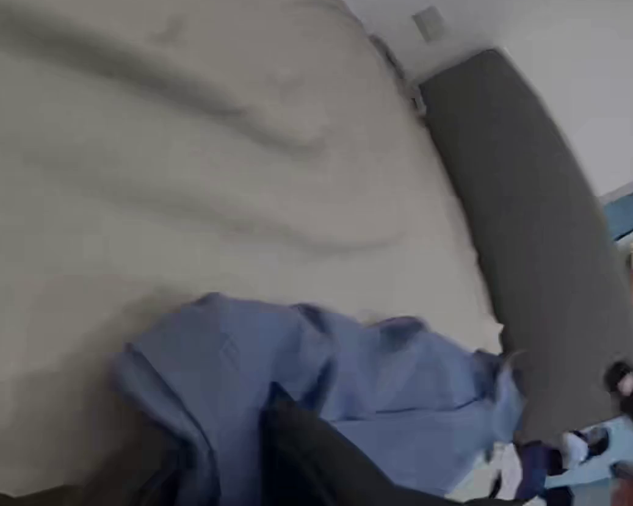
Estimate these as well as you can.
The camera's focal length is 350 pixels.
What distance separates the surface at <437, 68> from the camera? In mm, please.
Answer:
1411
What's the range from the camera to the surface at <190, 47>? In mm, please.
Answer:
161
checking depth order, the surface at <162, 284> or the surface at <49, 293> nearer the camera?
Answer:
surface at <49, 293>
